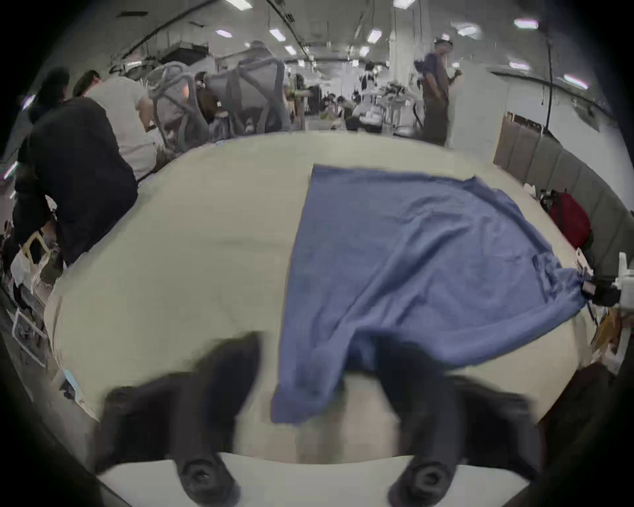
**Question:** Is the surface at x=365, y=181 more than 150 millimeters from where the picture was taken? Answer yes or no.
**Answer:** yes

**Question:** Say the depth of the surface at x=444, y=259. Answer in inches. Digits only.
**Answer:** 8.4

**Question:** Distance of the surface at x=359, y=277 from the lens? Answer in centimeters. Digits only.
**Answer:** 20.0

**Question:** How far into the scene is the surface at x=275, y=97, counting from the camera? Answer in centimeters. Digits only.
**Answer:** 86.1

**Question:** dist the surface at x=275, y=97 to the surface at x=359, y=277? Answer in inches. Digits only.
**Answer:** 47.8

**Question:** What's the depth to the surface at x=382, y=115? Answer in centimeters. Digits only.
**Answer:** 293.3

